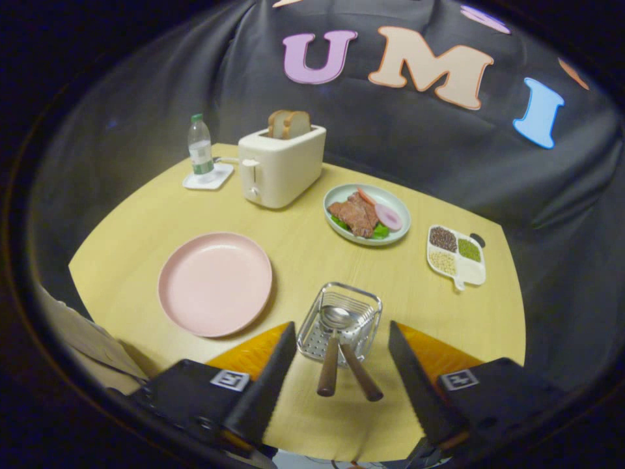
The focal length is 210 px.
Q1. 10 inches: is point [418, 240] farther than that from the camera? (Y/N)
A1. Y

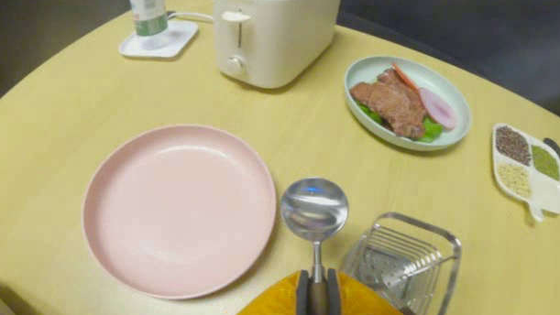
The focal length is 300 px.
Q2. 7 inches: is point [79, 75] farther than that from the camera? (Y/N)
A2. Y

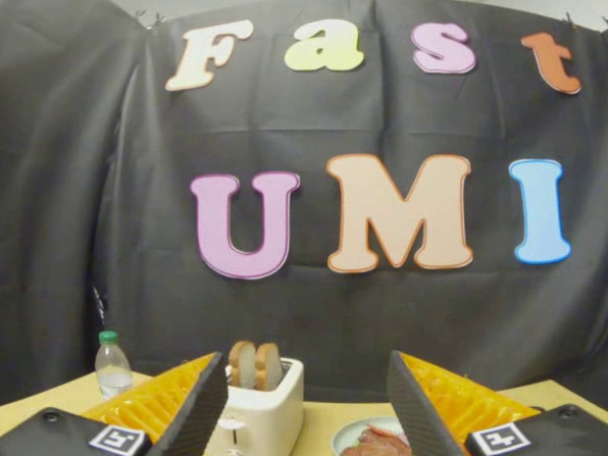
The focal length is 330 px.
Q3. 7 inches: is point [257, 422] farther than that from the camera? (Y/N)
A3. Y

